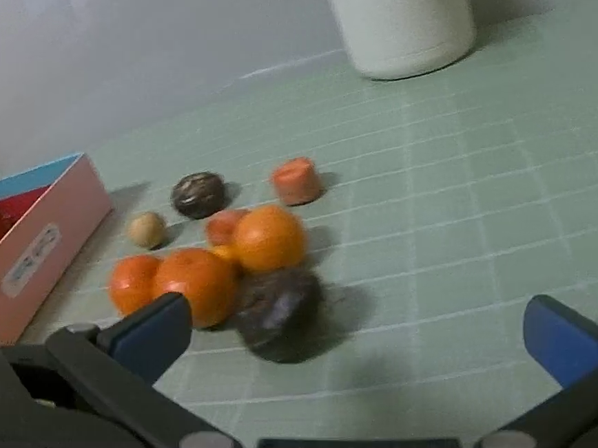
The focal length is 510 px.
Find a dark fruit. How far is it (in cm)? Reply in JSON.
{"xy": [201, 192], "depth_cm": 35.4}
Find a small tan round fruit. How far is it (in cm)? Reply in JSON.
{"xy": [148, 226], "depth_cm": 33.3}
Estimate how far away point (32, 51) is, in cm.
63.7
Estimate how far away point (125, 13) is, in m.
0.60
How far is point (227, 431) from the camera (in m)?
0.19
